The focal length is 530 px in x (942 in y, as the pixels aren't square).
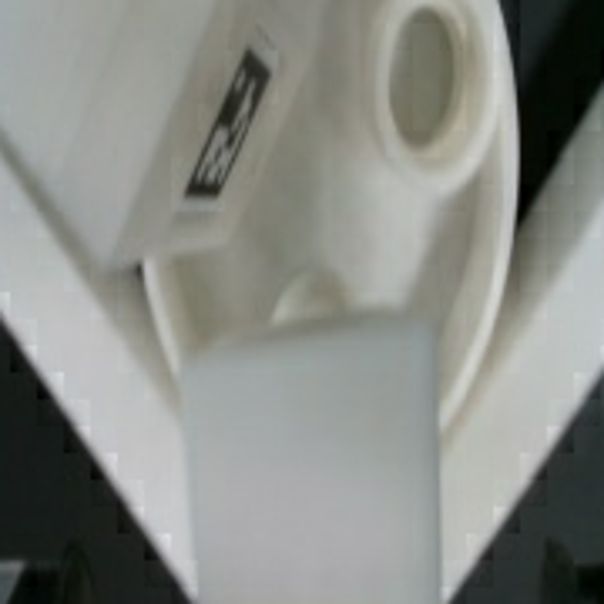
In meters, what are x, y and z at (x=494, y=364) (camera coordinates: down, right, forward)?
(0.010, 0.054, 0.152)

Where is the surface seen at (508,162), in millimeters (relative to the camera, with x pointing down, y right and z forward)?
(-21, 54, 142)

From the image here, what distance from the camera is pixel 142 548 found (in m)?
0.186

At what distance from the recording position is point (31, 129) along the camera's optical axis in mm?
79

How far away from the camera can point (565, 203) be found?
0.158 m

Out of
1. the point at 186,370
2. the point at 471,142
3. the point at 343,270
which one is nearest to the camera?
the point at 186,370

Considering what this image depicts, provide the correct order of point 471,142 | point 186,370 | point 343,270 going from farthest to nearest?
point 343,270 → point 471,142 → point 186,370

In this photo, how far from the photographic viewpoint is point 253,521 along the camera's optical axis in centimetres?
7.7

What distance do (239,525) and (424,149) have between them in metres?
0.095

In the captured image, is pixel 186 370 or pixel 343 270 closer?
pixel 186 370

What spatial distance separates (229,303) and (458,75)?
7.7 centimetres

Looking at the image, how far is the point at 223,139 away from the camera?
106mm

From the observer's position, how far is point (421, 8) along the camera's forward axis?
153mm

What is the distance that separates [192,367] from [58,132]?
0.096ft

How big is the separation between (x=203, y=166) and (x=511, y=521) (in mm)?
139

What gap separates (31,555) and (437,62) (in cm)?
16.6

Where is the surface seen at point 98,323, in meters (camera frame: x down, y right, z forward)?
(0.003, -0.056, 0.144)

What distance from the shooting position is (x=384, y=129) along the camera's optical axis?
141 mm

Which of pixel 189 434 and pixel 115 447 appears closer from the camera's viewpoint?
pixel 189 434

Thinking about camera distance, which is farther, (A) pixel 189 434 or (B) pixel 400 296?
(B) pixel 400 296

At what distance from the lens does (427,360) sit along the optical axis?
7.5 cm

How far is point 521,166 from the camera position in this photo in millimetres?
168

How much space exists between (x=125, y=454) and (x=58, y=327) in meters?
0.027
